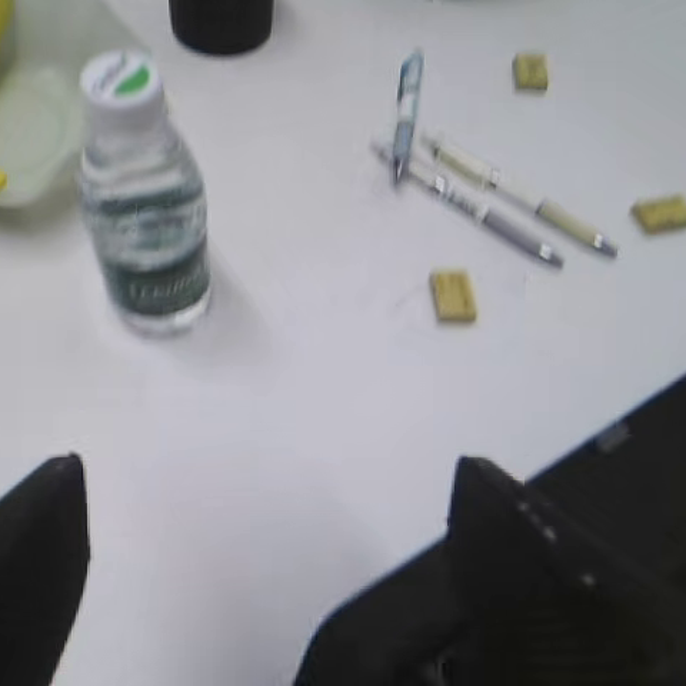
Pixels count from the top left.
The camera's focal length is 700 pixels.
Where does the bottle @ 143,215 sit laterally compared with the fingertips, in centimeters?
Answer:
Left: 5.0 centimetres.
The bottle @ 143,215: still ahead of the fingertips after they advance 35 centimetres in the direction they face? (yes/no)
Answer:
No.
